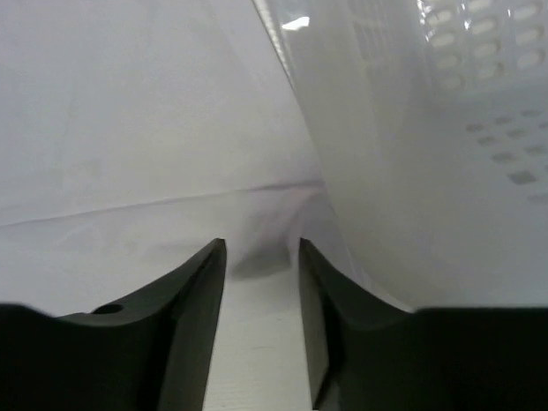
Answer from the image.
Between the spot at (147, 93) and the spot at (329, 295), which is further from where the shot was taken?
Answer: The spot at (147, 93).
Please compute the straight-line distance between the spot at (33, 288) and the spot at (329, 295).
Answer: 26.2 cm.
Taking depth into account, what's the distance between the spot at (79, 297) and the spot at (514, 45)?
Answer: 29.8 cm.
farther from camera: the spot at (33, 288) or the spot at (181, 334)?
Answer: The spot at (33, 288).
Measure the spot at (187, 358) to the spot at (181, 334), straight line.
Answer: 1.0 cm.
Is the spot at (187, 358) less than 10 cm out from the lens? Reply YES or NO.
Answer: YES.
